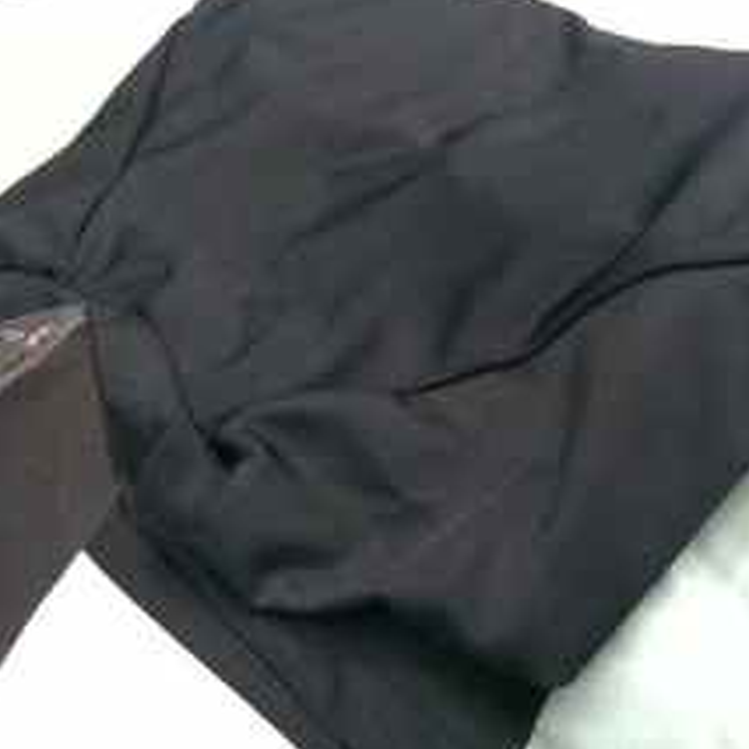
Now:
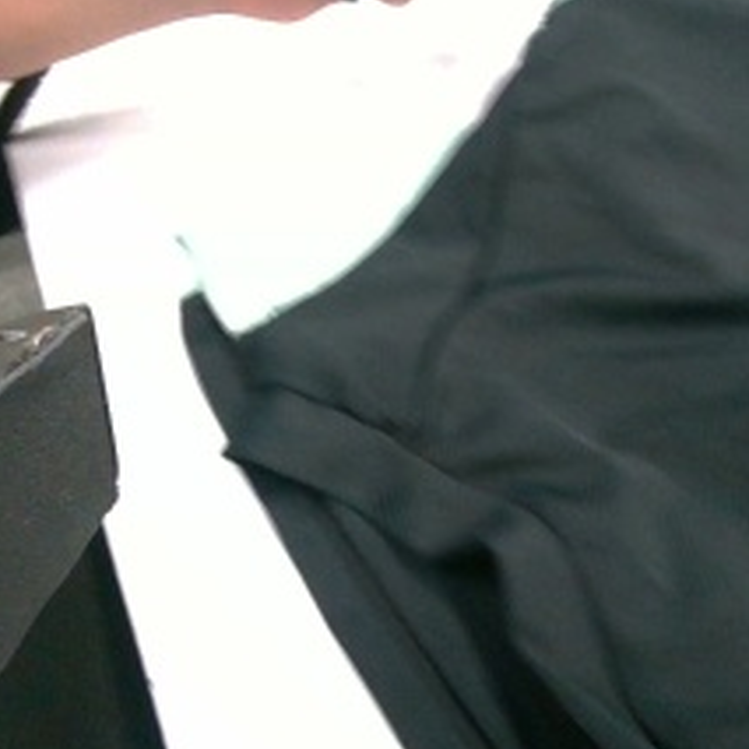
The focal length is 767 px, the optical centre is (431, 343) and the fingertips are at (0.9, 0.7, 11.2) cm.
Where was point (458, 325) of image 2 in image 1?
[111, 190]
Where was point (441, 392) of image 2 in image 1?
[93, 242]
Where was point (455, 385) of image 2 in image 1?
[105, 235]
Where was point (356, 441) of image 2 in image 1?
[21, 287]
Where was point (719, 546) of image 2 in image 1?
[281, 321]
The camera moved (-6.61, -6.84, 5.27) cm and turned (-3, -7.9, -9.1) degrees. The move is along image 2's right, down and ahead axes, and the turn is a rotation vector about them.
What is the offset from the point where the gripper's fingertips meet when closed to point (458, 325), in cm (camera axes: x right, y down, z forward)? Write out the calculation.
Match in image 1: (111, 190)
Lens distortion: small
Corrected for the turn = (111, 190) rotated by (3, 7.9, 9.1) degrees = (255, 116)
Parallax in y = 116 - 325 = -209 px
Pixels from centre = 116 - 343 = -227 px
Depth = (focal length * move down - pixels from centre * move ahead) / parallax = (767 * (-6.84) - (-227) * 5.27) / (-209) = (-5246.28 - (-1196.29)) / (-209) = -4049.99 / (-209) = 19.4 cm
Right of the camera = (x - centre x) * depth / focal length = (458 - 431) * 19.4 / 767 = 0.7 cm
Down from the camera = (y - centre y) * depth / focal length = (325 - 343) * 19.4 / 767 = -0.5 cm
Offset = (right, down, depth) - fingertips = (0.7, -0.5, 19.4) - (0.9, 0.7, 11.2) = (-0.2, -1.2, 8.2) cm
If I closed now, would that point be between the fingertips? no
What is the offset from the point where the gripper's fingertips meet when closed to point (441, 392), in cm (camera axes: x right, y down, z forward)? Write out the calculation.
Match in image 1: (93, 242)
Lens distortion: small
Corrected for the turn = (93, 242) rotated by (3, 7.9, 9.1) degrees = (232, 164)
Parallax in y = 164 - 392 = -228 px
Pixels from centre = 164 - 343 = -179 px
Depth = (focal length * move down - pixels from centre * move ahead) / parallax = (767 * (-6.84) - (-179) * 5.27) / (-228) = (-5246.28 - (-943.33)) / (-228) = -4302.95 / (-228) = 18.9 cm
Right of the camera = (x - centre x) * depth / focal length = (441 - 431) * 18.9 / 767 = 0.2 cm
Down from the camera = (y - centre y) * depth / focal length = (392 - 343) * 18.9 / 767 = 1.2 cm
Offset = (right, down, depth) - fingertips = (0.2, 1.2, 18.9) - (0.9, 0.7, 11.2) = (-0.7, 0.5, 7.7) cm
If I closed now, would that point be between the fingertips? no
